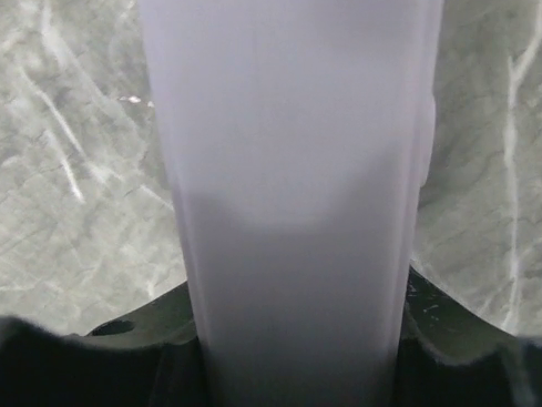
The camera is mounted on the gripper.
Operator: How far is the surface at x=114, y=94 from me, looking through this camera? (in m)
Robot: The camera is 0.136 metres from the surface at x=114, y=94.
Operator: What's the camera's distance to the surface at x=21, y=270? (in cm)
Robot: Looks like 17.3 centimetres.
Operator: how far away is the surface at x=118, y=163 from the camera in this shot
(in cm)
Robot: Maybe 14.8 centimetres.
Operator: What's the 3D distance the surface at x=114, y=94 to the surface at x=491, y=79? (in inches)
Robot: Best guess: 4.1 inches.
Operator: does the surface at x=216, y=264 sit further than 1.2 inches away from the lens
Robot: yes
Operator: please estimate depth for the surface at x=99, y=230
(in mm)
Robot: Its depth is about 162 millimetres.
